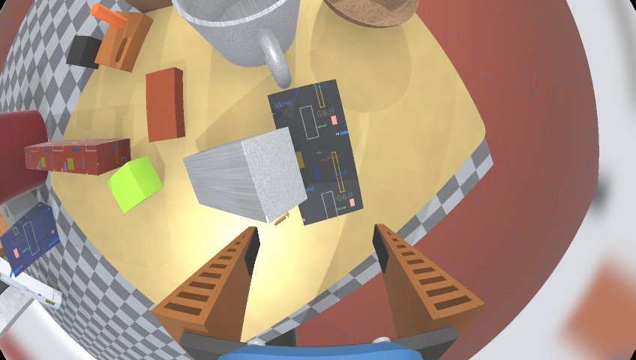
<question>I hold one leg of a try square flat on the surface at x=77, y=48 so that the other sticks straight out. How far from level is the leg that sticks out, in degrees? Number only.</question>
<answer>90</answer>
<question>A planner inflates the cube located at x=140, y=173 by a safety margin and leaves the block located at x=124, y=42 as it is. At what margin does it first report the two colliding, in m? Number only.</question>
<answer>0.096</answer>
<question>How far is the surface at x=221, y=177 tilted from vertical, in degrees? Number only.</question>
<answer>43</answer>
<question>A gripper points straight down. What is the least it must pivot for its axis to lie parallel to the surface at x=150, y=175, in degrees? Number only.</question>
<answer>0</answer>
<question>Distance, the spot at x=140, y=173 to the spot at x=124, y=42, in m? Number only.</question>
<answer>0.143</answer>
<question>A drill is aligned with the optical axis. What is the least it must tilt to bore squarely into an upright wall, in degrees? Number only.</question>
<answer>73</answer>
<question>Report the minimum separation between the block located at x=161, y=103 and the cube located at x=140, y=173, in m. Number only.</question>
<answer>0.023</answer>
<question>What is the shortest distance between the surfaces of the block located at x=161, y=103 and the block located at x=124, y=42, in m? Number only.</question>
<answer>0.037</answer>
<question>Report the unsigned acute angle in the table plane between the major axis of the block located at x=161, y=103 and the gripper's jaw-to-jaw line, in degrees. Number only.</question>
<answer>89</answer>
